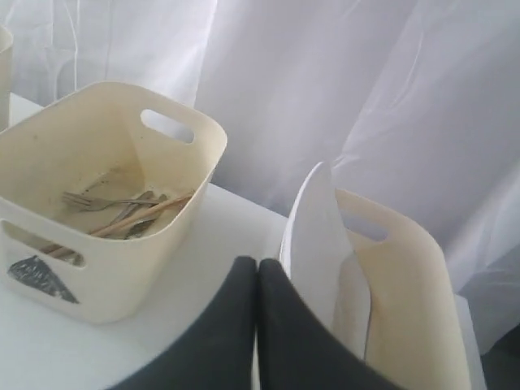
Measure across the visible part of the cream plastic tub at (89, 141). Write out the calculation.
Physical size ≈ 28.3 cm
Edge pixels: (41, 303), (136, 86)
Size in pixels = √((136 − 41)² + (303 − 86)²) = 237 px
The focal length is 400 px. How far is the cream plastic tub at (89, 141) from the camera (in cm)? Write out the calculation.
Depth = focal length × physical size ÷ size in pixels = 400 × 28.3 ÷ 237 = 47.8 cm
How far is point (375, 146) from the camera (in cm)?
61.9
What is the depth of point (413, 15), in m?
0.50
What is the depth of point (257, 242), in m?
0.60
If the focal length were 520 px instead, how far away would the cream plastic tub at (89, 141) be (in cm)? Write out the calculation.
Depth = focal length × physical size ÷ size in pixels = 520 × 28.3 ÷ 237 = 62.1 cm
